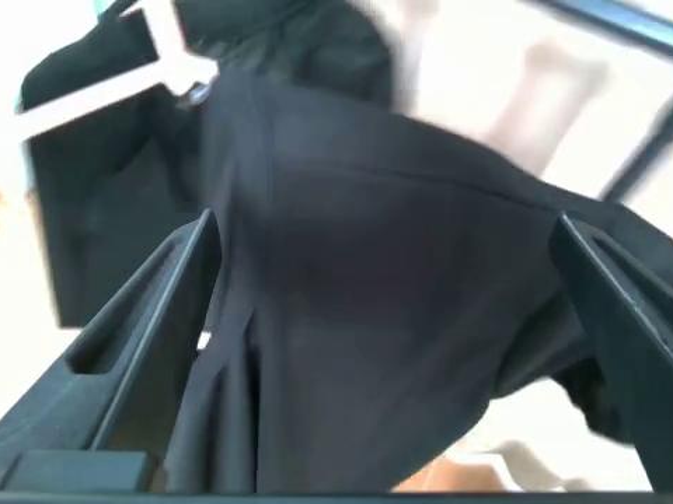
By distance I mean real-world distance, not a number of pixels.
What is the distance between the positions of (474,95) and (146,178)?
0.474 m

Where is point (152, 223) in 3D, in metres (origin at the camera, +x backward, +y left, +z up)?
(-0.632, 0.253, 0.040)

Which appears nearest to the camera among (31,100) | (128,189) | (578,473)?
(31,100)

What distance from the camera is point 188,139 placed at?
52.3 centimetres

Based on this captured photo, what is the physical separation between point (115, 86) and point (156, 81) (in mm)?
41

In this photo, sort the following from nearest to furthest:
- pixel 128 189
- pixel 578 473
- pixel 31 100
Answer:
pixel 31 100 < pixel 128 189 < pixel 578 473

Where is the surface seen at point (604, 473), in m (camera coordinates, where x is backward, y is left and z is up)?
(-1.006, -0.615, -0.509)

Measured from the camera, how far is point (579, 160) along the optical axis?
0.595 meters

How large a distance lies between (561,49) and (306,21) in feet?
1.075

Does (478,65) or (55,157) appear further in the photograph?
(478,65)

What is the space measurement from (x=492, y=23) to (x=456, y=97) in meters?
0.114

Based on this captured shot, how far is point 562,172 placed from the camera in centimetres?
61.4

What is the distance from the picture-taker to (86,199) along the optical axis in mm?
586

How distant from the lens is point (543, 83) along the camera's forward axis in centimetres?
60.8

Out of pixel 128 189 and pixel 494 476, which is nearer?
pixel 128 189

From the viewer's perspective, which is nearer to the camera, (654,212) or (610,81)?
(610,81)

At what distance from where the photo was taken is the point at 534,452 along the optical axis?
3.690ft

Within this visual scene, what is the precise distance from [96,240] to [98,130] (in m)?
0.190

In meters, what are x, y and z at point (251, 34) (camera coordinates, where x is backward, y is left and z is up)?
(-0.516, 0.096, 0.248)

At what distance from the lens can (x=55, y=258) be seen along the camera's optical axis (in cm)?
64.5

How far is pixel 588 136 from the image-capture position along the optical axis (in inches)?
22.54

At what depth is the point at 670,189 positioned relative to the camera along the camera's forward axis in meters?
0.593

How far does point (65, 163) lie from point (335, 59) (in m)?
0.340
